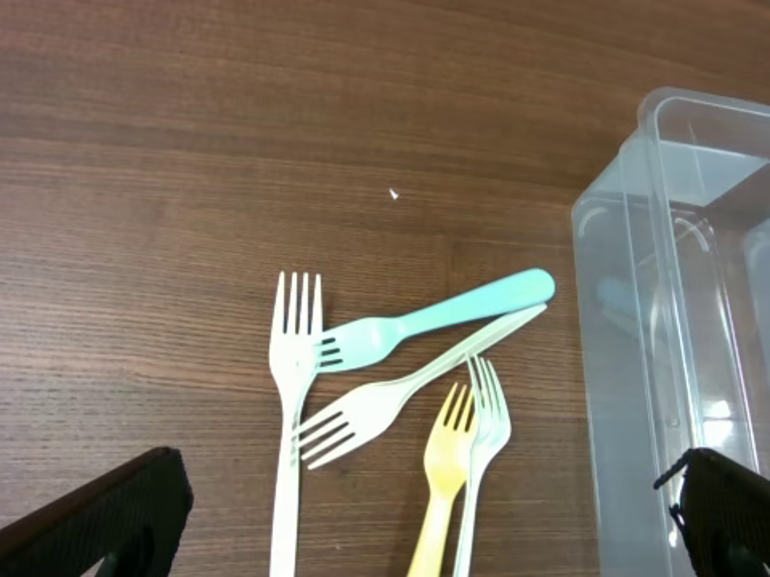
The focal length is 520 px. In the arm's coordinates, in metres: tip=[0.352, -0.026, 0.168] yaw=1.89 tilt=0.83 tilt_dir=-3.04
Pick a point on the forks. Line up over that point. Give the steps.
Forks: at (406, 385)
Going straight down, the gripper lands at: (347, 476)
Error right in the image ≈ 0.028 m
Error up in the image ≈ 0.047 m
Image right, in the arm's axes = (cos(yaw), sin(yaw)) = (cos(1.89), sin(1.89)) = (-0.314, 0.949)
Image up, in the arm's axes = (-sin(yaw), cos(yaw)) = (-0.949, -0.314)
Move = error right · image right + error up · image up = 0.028 · (-0.314, 0.949) + 0.047 · (-0.949, -0.314) = (-0.053, 0.012) m
Goal = tip + move = (0.352, -0.026) + (-0.053, 0.012) = (0.299, -0.014) m
Length of the move = √((-0.053)² + 0.012²) = 0.054 m
Lined up to begin with (within 0.02 m)? 0.054 ≥ 0.02, so no
